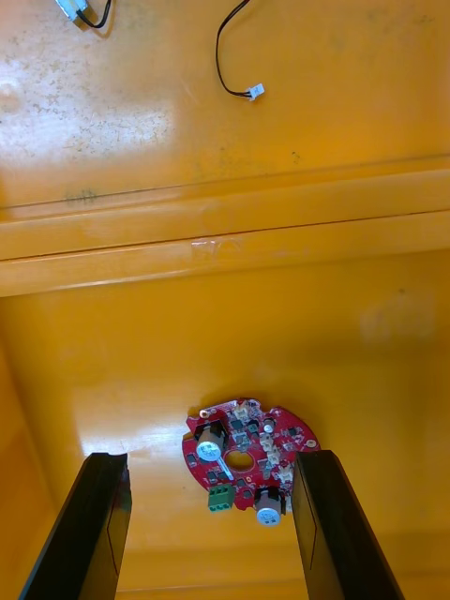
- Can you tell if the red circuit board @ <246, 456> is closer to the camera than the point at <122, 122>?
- No.
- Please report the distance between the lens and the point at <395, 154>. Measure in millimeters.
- About 193 millimeters from the camera.
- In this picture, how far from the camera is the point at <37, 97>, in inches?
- Looks like 7.5 inches.
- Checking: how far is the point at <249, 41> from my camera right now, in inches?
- 7.1 inches, roughly.
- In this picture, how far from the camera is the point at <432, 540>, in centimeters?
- Estimated at 27.2 centimeters.
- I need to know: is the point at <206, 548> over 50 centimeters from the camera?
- No.
